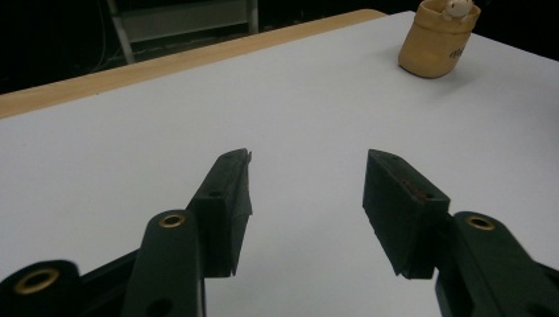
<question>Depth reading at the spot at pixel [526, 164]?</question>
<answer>27.3 cm</answer>
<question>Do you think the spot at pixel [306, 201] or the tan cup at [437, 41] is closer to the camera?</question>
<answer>the spot at pixel [306, 201]</answer>
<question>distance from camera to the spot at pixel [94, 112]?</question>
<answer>30.6 cm</answer>
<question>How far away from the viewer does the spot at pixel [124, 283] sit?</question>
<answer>6.1 cm</answer>
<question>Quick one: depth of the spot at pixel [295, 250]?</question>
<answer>20.2 cm</answer>
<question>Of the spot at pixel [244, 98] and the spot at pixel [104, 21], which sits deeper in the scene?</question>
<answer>the spot at pixel [104, 21]</answer>
